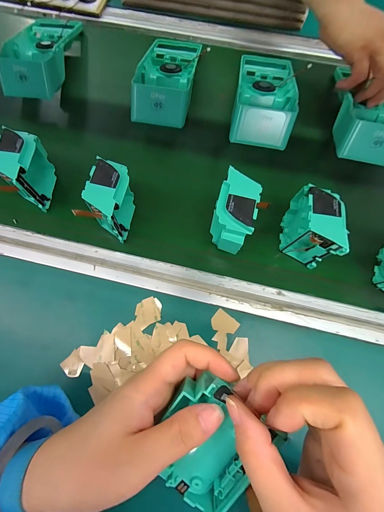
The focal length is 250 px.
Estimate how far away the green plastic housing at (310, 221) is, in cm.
29.0
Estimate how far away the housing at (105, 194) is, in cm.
30.0
